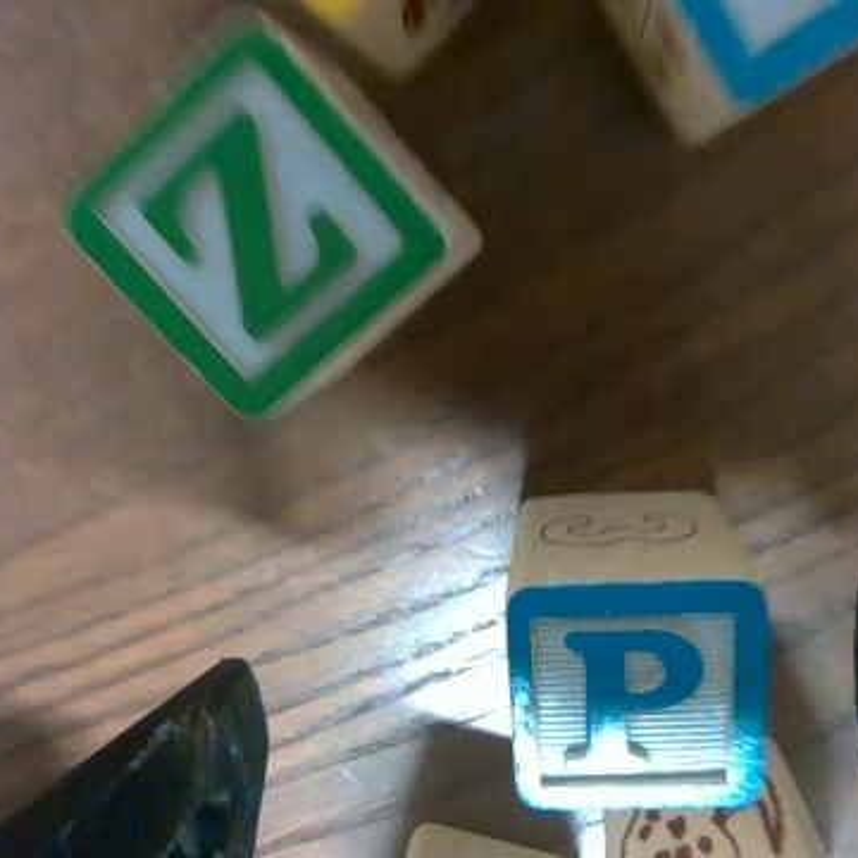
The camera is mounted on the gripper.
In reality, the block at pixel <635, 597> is 29 mm wide.
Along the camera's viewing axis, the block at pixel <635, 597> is 87 mm out.
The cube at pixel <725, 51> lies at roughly 73 mm from the camera.
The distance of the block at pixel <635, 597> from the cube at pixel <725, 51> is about 57 mm.
